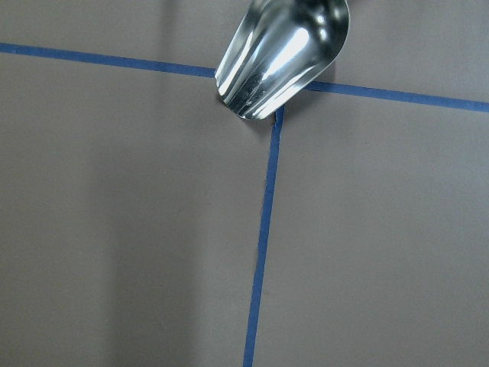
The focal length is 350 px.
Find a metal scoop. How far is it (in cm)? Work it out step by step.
Pixel: (283, 53)
Edge pixels: (237, 29), (320, 73)
Size in pixels = √((320 - 237)² + (73 - 29)²) = 94 px
Actual size ≈ 9.1 cm
Distance from the camera = focal length × actual size / size in pixels = 350 × 9.1 / 94 = 33.9 cm
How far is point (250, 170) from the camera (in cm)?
37.4
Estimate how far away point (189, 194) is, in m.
0.374
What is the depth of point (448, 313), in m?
0.375
